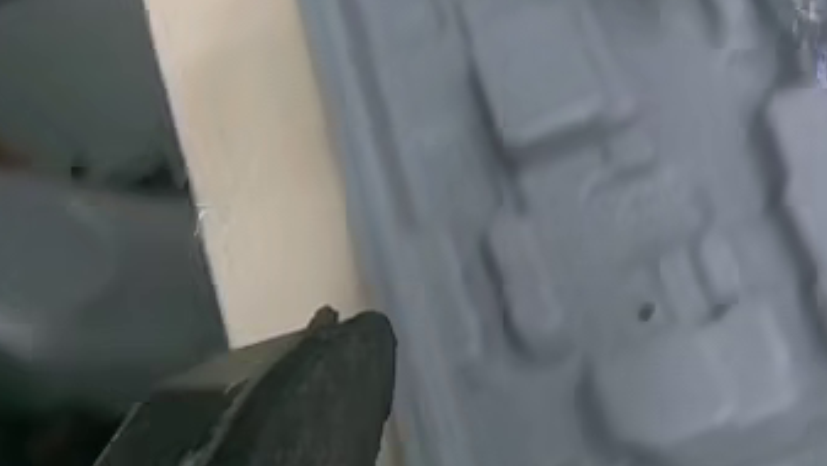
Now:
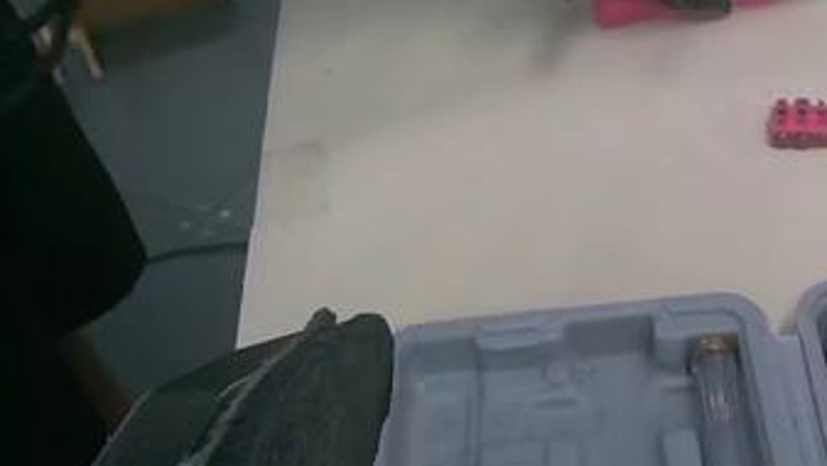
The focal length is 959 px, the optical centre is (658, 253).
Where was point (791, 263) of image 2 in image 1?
out of view
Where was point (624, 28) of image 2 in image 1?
out of view
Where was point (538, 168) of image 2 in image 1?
out of view
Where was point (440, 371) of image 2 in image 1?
out of view
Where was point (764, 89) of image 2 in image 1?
out of view
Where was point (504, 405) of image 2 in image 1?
out of view
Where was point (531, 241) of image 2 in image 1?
out of view
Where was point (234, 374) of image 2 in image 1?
on the gripper
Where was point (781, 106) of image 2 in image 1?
out of view
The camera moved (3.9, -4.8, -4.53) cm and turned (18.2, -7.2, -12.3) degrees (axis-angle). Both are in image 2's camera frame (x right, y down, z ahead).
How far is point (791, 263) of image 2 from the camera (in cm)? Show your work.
Match in image 1: out of view, so can't triangulate
Depth by eye: about 33.2 cm
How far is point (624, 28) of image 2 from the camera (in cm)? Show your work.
Match in image 1: out of view, so can't triangulate
Depth by eye: about 43.8 cm
